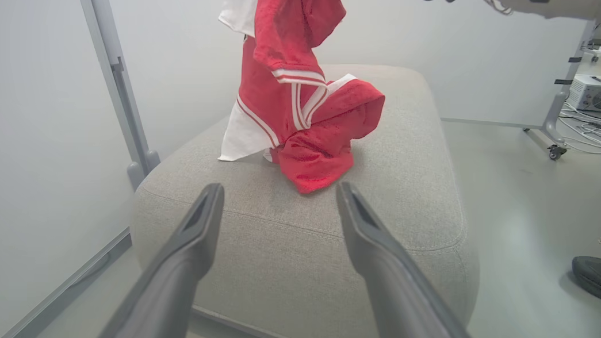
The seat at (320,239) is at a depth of 37.7cm.
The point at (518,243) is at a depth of 80.3cm.
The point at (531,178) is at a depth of 109.6cm.
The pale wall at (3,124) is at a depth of 44.6cm.
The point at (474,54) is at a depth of 124.1cm.
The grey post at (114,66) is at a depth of 65.2cm.
